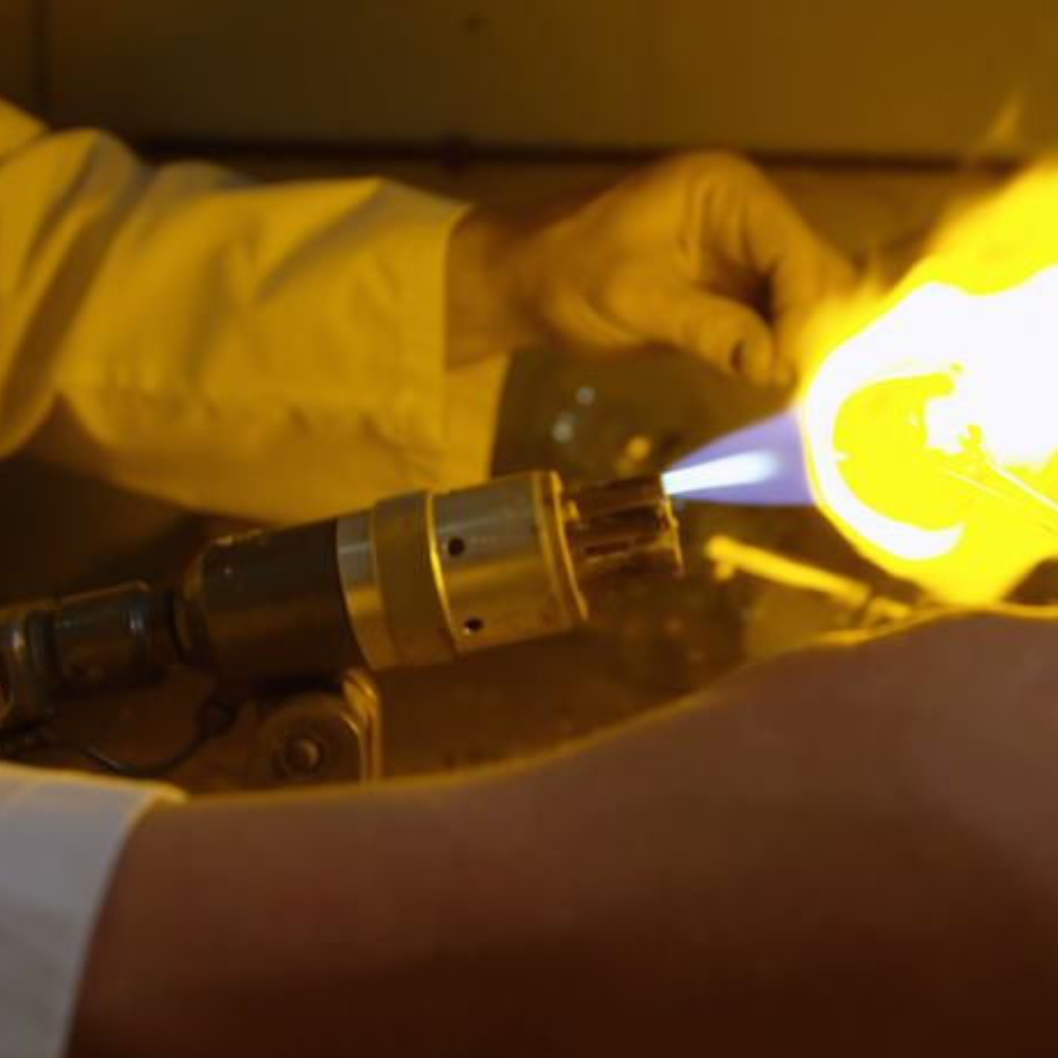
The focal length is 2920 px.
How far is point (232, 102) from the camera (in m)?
1.461
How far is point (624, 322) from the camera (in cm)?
107.7
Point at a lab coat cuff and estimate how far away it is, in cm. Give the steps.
Position in the image: (428, 359)
Opposite edges: (419, 192), (460, 486)
Apparent span = √((460 - 419)² + (486 - 192)²) = 297 px
Real span ≈ 11.6 cm
Depth = focal length · real span / apparent span = 2920 · 11.6 / 297 = 114.0 cm
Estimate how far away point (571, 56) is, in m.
1.457
